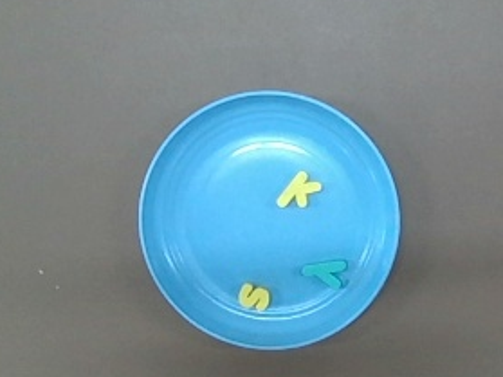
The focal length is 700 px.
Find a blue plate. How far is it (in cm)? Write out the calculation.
Location: (271, 211)
Endpoints: (139, 220), (399, 220)
Span in the image = 399 - 139 = 260 px
Physical span: about 19.7 cm
Distance from the camera = focal length * physical span / span in the image = 700 * 19.7 / 260 = 53.0 cm
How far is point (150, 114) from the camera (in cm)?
54.3
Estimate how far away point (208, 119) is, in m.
0.526
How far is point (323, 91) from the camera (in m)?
0.537
